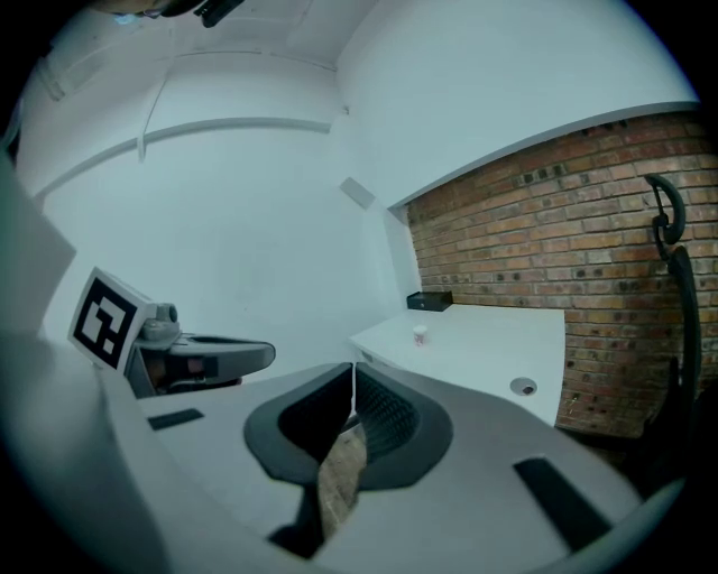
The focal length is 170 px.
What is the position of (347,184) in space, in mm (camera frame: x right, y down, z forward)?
(-71, -614, 956)

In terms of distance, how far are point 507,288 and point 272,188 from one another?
4.274ft

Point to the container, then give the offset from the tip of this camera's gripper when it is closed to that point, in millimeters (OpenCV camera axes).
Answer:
(420,335), offset (222, 130, 456)

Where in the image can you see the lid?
(523, 387)

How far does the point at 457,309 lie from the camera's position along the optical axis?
2.696 feet

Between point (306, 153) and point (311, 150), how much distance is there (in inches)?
1.55

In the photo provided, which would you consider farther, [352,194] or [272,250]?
[352,194]

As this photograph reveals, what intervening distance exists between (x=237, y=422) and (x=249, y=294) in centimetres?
86.0

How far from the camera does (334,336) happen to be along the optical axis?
958mm

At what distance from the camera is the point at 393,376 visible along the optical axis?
3.09 inches

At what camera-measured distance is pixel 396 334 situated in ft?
2.407

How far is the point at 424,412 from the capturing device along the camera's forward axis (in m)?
0.049

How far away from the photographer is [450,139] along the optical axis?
1.796 ft

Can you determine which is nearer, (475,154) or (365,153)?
(475,154)

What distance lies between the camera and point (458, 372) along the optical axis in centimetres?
39.3

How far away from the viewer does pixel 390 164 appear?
0.854 m

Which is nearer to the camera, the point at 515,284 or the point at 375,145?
the point at 515,284

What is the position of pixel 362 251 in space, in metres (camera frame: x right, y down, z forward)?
(0.026, -0.208, 1.078)

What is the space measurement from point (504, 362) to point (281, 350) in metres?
0.930
